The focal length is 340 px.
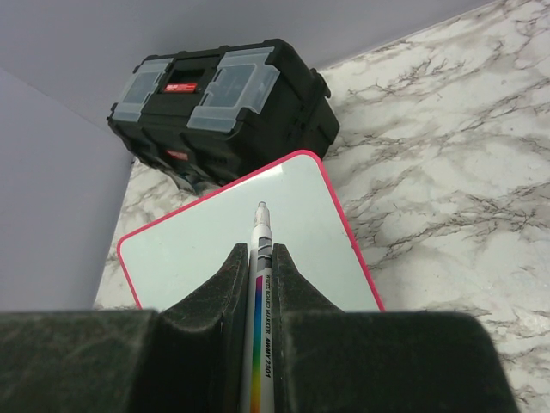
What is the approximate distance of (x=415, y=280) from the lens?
45.0 cm

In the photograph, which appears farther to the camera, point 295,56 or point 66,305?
point 66,305

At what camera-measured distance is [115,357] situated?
0.03 metres

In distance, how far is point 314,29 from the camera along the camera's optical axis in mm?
643

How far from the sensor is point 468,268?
16.64 inches

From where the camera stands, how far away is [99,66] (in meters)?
0.76

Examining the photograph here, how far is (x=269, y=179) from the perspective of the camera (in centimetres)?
40.8

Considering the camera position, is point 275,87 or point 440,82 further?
point 440,82

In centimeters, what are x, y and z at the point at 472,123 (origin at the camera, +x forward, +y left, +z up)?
(49.5, -28.9, 12.6)

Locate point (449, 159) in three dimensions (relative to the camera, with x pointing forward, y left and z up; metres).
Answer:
(0.491, -0.253, 0.071)

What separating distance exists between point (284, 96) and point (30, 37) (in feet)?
1.97

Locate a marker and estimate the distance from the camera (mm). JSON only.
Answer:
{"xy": [260, 223], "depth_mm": 167}

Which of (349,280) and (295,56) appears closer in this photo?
(349,280)

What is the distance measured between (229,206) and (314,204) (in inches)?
4.30

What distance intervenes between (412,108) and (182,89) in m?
0.39

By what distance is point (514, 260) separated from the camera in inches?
15.77

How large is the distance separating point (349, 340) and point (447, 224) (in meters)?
0.48

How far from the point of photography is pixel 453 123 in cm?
51.1
